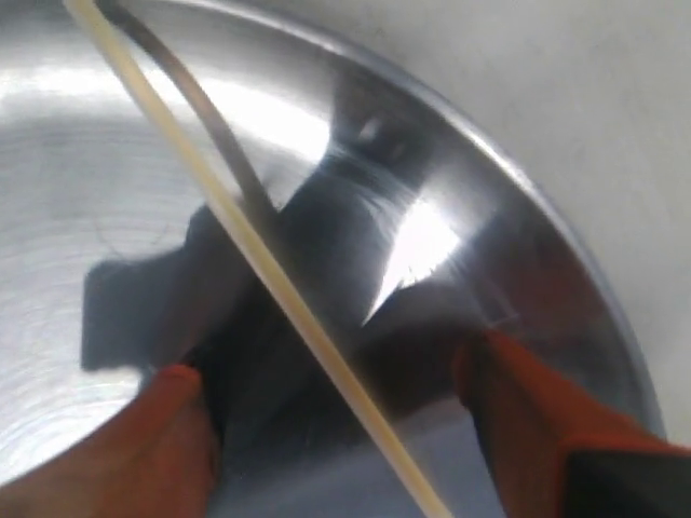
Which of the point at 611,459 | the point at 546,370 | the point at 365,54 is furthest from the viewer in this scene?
the point at 365,54

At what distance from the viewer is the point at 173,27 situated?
4.66 inches

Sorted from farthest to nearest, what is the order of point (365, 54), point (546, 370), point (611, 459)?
point (365, 54) > point (546, 370) > point (611, 459)

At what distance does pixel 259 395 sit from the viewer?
0.128 meters

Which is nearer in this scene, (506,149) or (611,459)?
(611,459)

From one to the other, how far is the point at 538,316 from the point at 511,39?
71 millimetres

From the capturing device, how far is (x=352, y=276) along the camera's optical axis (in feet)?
0.417

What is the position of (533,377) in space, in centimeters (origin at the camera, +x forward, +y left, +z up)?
(9.4, -3.3, -2.5)

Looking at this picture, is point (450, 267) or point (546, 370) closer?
point (546, 370)

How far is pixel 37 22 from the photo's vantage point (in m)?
0.116

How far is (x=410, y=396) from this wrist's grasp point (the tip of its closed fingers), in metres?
0.020

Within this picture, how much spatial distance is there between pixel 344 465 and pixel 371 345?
0.031 m

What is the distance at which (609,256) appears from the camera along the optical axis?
0.473 ft

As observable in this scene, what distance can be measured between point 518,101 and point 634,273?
5.6 centimetres

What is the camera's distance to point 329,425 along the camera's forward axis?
0.428 feet

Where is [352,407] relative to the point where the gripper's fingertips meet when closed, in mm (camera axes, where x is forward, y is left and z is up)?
(10, -1, -8)

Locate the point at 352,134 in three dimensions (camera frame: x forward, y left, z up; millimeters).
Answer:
(124, -2, 24)

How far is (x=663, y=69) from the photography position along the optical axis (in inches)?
5.64

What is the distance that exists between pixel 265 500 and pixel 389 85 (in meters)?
0.105

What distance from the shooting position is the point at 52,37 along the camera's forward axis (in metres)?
0.117

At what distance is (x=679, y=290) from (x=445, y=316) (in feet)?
0.226

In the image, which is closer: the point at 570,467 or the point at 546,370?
the point at 570,467

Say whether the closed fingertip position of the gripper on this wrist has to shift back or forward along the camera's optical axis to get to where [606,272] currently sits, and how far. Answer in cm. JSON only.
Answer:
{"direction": "forward", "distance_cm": 2.4}

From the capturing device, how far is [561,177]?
0.464 ft

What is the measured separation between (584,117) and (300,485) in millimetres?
119

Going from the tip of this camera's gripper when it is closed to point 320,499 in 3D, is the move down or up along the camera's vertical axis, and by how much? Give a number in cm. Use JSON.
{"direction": "down", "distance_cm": 3.2}

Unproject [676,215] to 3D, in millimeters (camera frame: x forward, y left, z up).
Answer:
(145, -90, 5)
